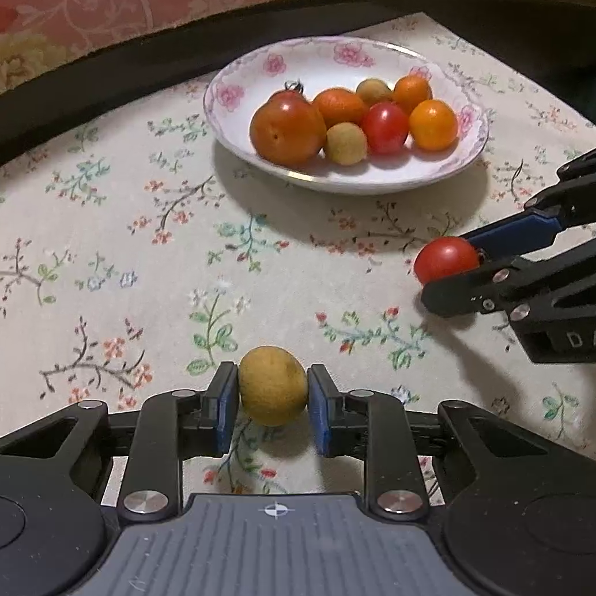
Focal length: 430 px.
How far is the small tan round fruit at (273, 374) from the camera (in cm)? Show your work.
Physical size ≈ 2.8 cm
Opposite edges: (273, 346), (273, 426)
Size in the image = 426 - 346 = 80 px
Depth = focal length · physical size / size in the image = 430 · 2.8 / 80 = 15.1 cm
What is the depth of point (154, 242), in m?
0.230
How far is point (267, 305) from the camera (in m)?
0.205
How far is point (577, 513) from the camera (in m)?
0.048
